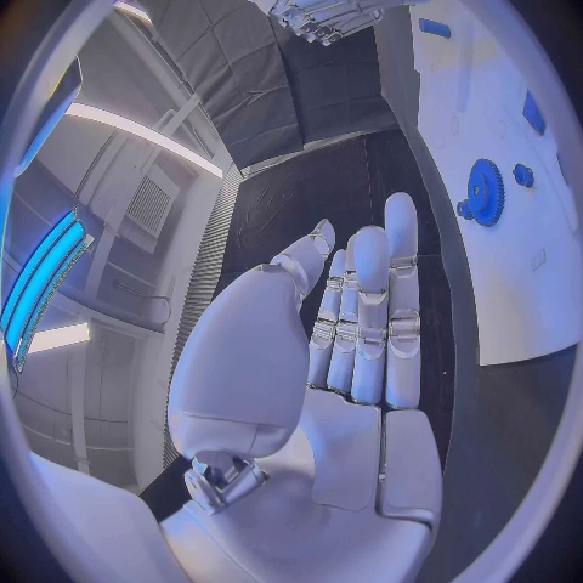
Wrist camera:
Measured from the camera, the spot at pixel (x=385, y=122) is 80.4 centimeters away.
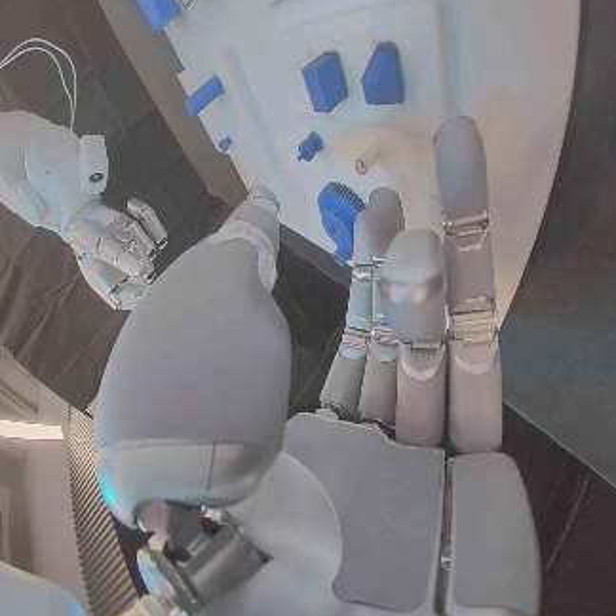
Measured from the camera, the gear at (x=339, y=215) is 20.9 centimeters away.
